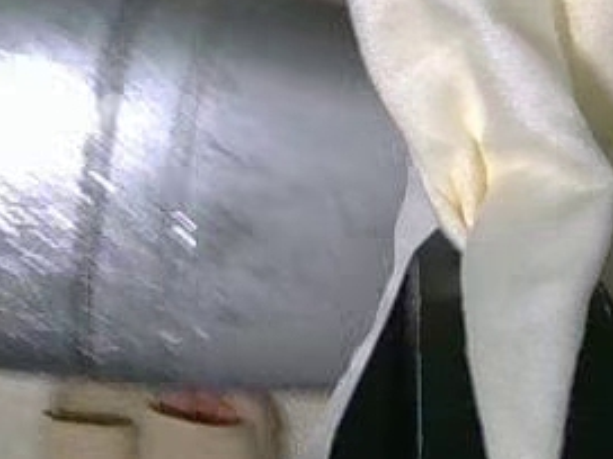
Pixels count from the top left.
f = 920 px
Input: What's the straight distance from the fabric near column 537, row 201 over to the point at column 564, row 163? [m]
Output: Roughly 0.004 meters.
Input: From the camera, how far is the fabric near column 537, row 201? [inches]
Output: Estimated at 2.9 inches.
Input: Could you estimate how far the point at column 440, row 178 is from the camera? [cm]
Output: Depth: 8.0 centimeters.
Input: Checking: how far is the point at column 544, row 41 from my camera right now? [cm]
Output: About 7.7 centimeters.
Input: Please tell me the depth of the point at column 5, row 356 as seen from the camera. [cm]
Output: About 13.8 centimeters from the camera.
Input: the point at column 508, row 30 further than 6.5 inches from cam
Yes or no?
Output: No.
